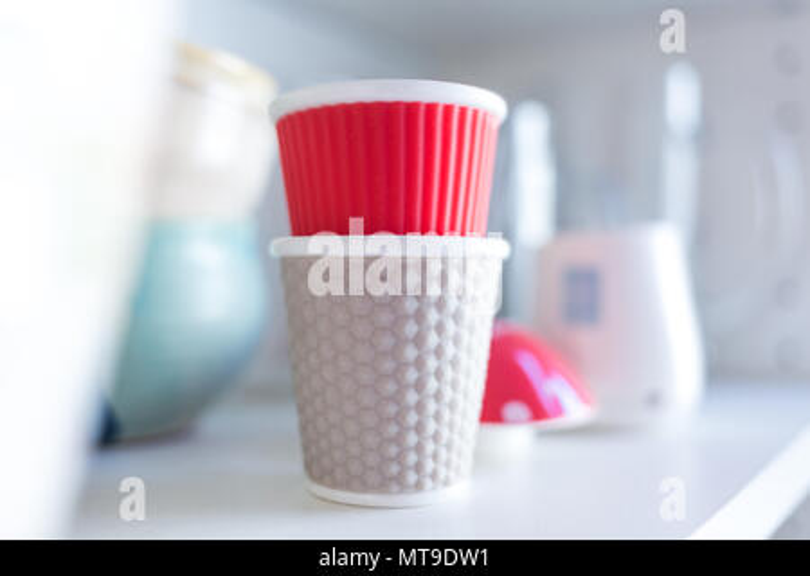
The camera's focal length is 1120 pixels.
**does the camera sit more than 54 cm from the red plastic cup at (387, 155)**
Nope.

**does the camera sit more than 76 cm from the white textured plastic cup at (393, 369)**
Nope.

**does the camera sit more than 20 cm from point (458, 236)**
Yep.

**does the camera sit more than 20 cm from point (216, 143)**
Yep.

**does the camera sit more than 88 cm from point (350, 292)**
Nope.

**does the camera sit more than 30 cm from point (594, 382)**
Yep.

